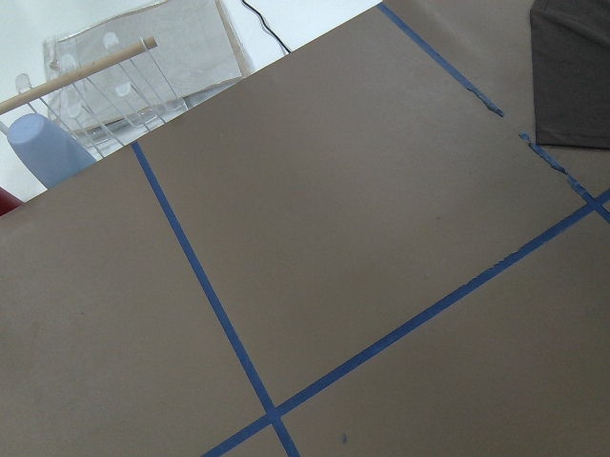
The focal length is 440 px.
**Identify whichever of pixel (189, 231) and pixel (454, 437) lies farther from the camera. Tell me briefly.**
Out of pixel (189, 231) and pixel (454, 437), the one further from the camera is pixel (189, 231).

**What is the distance between the camera and pixel (54, 57)? Tell me briefly.**
In this image, the depth of pixel (54, 57) is roughly 80.0 cm.

**Let me know the depth of pixel (235, 366). Tell me briefly.**
The camera is separated from pixel (235, 366) by 45.8 cm.

